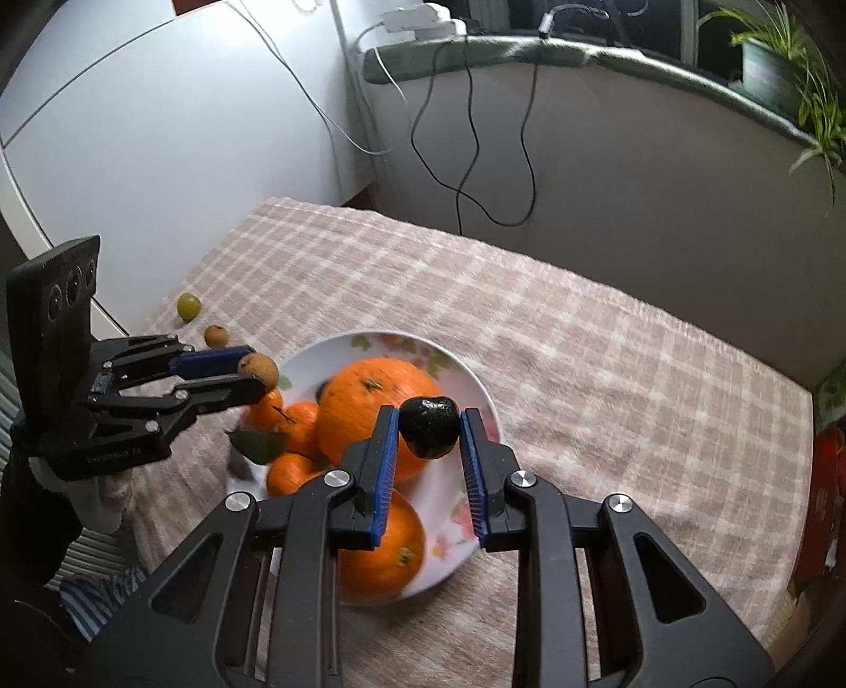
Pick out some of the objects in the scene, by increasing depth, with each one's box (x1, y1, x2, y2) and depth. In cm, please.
- large orange fruit: [338, 490, 426, 603]; 10.1 cm
- large orange fruit: [317, 358, 441, 483]; 16.3 cm
- large orange fruit: [266, 452, 322, 497]; 16.5 cm
- white floral plate: [227, 330, 502, 599]; 17.1 cm
- large orange fruit: [276, 401, 319, 457]; 18.9 cm
- green grape: [177, 293, 201, 322]; 32.1 cm

